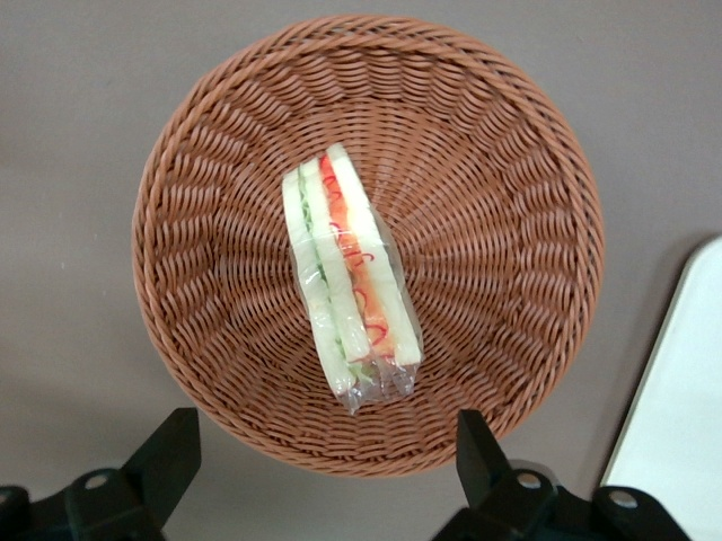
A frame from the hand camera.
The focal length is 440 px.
Of the two, the spot at pixel (688, 370) and the sandwich at (349, 282), which is closest to the camera?
Answer: the sandwich at (349, 282)
Find the depth of the basket at (508, 168). Answer in inches.
Answer: 11.3 inches
What's the distance between the sandwich at (349, 282) and the basket at (508, 168)? Answer in inches.
Answer: 5.6 inches
Straight-line distance, the tray at (678, 428) to the spot at pixel (139, 168)? Answer in inches.
Answer: 18.2 inches
is the spot at pixel (600, 251) more distant from the lens than the spot at pixel (139, 168)
Answer: nope
which is nearer, the spot at pixel (580, 233) or the tray at (678, 428)
Answer: the spot at pixel (580, 233)
Which would the camera see as farther away: the spot at pixel (456, 17) or the spot at pixel (490, 517)?
Answer: the spot at pixel (456, 17)
Quick check: how far is the spot at pixel (490, 517) from the spot at pixel (422, 159)? Answer in inches.
Answer: 9.6 inches
